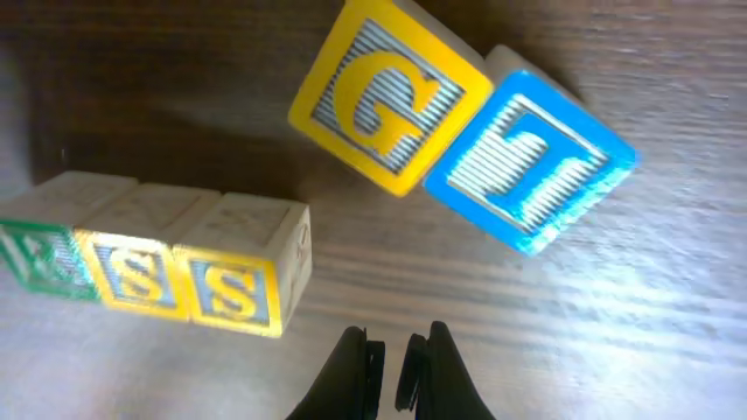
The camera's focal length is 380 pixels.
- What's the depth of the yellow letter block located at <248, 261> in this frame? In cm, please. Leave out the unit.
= 10.0
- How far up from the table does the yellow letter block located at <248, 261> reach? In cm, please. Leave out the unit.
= 3.1
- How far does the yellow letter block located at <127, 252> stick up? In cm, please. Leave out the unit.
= 3.1
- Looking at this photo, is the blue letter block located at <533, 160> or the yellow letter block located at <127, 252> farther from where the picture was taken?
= yellow letter block
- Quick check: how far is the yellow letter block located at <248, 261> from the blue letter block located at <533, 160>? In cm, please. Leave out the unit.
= 7.3
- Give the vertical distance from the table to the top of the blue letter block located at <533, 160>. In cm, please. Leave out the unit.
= 3.1
